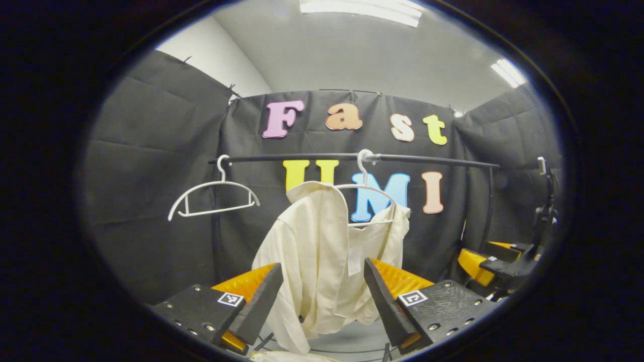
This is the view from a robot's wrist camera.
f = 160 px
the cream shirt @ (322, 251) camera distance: 0.271 m.
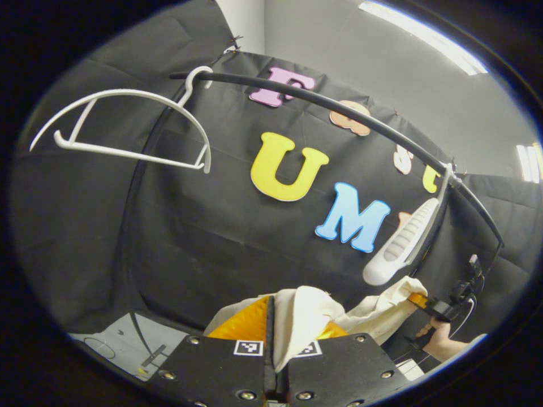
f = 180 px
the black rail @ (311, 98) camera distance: 0.220 m.
